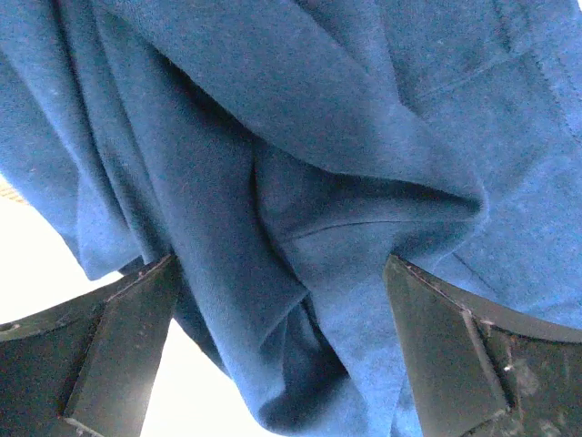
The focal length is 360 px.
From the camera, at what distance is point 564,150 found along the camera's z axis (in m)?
0.152

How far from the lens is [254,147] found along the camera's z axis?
5.08 inches

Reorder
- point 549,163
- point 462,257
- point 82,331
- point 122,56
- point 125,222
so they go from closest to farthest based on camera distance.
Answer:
point 82,331 < point 122,56 < point 125,222 < point 549,163 < point 462,257

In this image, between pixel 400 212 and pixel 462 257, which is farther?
pixel 462 257

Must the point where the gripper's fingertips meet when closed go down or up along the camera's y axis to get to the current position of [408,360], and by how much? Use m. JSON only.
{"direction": "down", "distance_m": 0.030}

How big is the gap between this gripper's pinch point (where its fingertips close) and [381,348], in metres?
0.060

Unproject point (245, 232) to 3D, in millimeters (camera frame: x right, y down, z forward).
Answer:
(-14, 4, 128)

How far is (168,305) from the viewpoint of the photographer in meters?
0.137

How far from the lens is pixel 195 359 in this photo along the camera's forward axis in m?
0.246

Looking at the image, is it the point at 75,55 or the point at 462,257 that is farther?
the point at 462,257

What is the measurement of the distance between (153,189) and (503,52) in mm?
146

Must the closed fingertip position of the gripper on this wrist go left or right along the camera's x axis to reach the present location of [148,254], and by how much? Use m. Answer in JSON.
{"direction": "left", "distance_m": 0.049}

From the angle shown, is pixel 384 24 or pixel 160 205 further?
pixel 384 24

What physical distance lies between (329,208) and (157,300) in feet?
0.228

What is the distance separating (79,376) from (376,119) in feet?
0.330

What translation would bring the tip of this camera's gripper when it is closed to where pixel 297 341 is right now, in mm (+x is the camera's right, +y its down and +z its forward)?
(8, 37, 16)

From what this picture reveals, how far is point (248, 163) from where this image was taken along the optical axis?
0.128 m

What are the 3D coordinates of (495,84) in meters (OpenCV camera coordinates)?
(0.087, -0.058, 0.147)

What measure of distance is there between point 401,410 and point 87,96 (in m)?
0.187

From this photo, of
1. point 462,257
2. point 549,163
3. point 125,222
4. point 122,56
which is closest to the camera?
point 122,56

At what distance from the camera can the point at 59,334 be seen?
73 mm

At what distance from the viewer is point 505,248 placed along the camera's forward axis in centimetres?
17.6

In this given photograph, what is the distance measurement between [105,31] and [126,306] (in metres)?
0.079

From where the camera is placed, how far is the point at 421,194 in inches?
4.74

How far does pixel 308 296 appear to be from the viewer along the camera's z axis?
0.482 ft

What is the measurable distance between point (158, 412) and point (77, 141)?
9.61 inches

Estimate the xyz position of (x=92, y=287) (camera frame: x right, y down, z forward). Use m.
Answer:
(-0.130, 0.043, 0.237)
